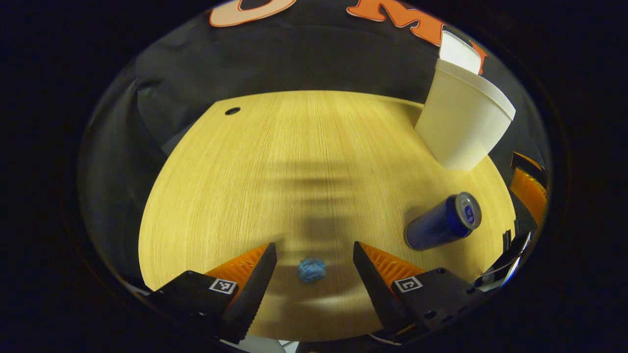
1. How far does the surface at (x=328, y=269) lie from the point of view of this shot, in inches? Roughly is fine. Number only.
6
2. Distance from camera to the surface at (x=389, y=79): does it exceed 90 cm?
No.
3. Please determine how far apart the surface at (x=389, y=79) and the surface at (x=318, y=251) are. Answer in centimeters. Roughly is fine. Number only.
58
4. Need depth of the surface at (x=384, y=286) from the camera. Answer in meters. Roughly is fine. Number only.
0.07
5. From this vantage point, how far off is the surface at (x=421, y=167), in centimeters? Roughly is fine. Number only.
25
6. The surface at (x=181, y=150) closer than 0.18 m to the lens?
No.
